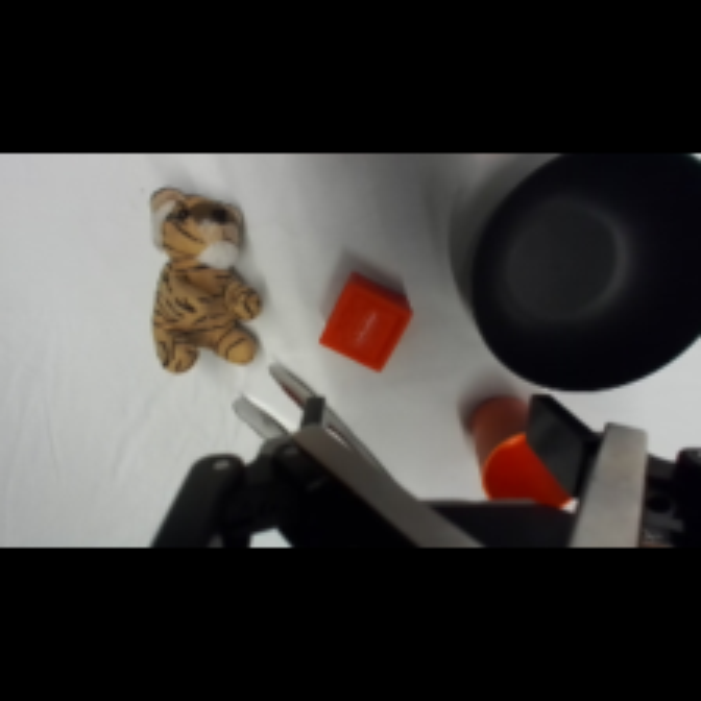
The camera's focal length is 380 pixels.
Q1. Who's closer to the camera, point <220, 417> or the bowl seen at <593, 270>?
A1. the bowl seen at <593, 270>

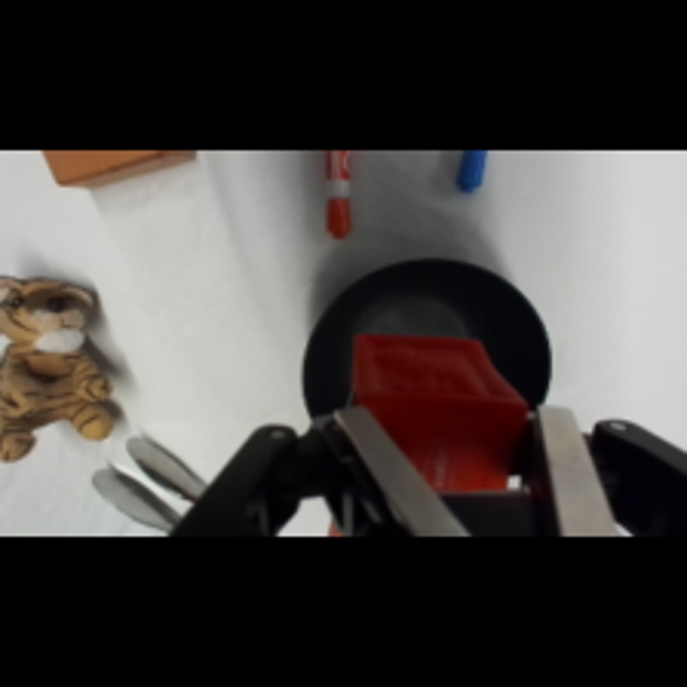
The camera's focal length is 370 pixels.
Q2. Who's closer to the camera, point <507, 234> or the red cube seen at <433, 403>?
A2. the red cube seen at <433, 403>

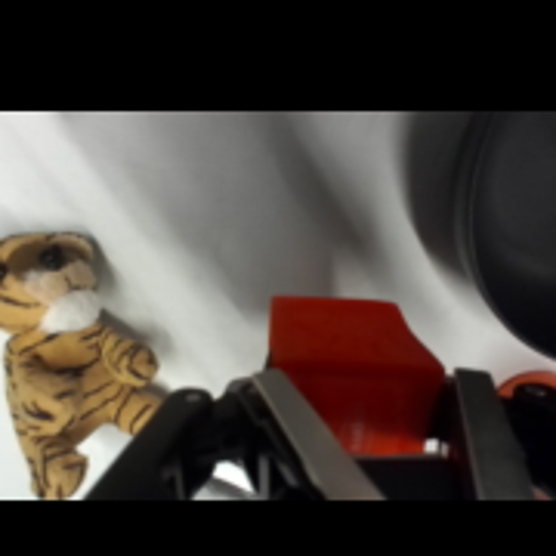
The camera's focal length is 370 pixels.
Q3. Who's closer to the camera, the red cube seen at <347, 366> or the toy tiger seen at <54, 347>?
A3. the red cube

